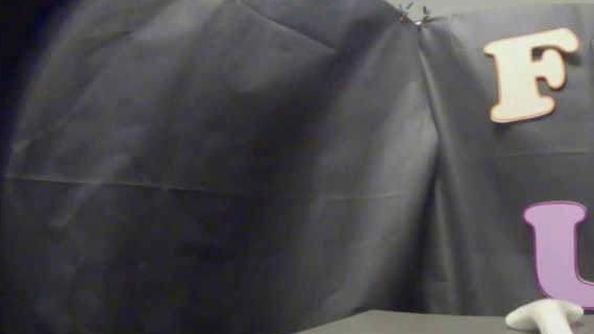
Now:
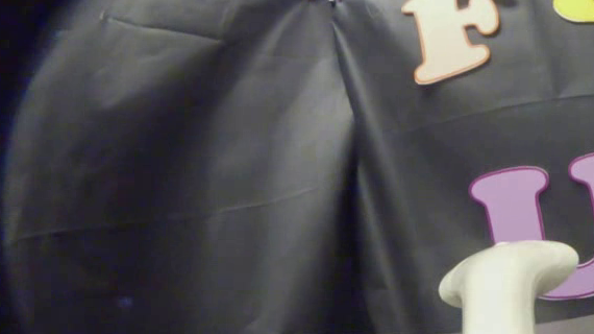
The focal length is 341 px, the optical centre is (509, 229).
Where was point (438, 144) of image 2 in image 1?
[502, 173]
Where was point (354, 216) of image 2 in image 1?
[428, 220]
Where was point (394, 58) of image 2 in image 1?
[473, 94]
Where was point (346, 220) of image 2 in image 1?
[422, 223]
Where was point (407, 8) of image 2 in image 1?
[489, 50]
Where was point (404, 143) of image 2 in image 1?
[475, 168]
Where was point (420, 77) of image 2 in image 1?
[495, 116]
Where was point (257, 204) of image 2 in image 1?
[355, 198]
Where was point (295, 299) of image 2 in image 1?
[374, 280]
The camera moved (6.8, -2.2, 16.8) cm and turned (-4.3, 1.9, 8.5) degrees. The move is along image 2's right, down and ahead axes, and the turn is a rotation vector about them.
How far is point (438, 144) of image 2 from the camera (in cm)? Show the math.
Match in image 1: (502, 173)
Lens distortion: too large to triangulate
Depth: about 63.1 cm
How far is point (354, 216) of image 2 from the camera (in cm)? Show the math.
Match in image 1: (428, 220)
Lens distortion: too large to triangulate
Depth: about 57.4 cm
